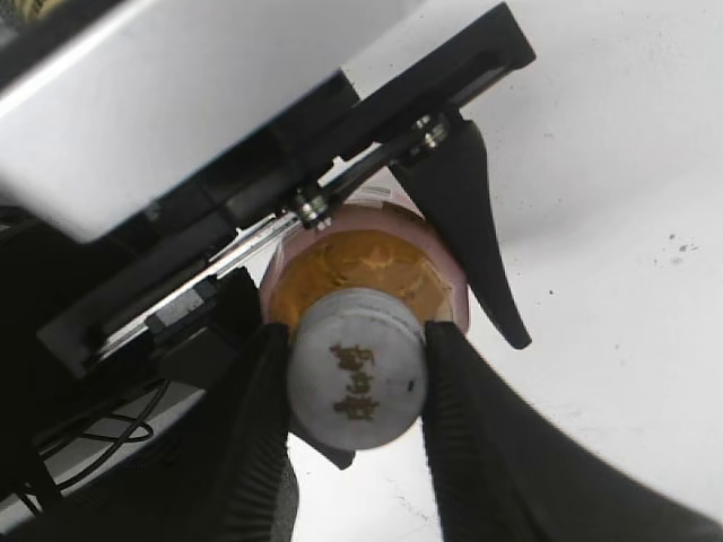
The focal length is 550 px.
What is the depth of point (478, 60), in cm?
15.3
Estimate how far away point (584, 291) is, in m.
0.322
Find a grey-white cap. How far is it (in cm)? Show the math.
Pixel: (357, 367)
Edge pixels: (356, 288), (356, 448)
Size in the image = 448 - 288 = 160 px
Actual size ≈ 3.2 cm
Depth = focal length × actual size / size in the image = 550 × 3.2 / 160 = 11.0 cm
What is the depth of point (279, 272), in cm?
15.0
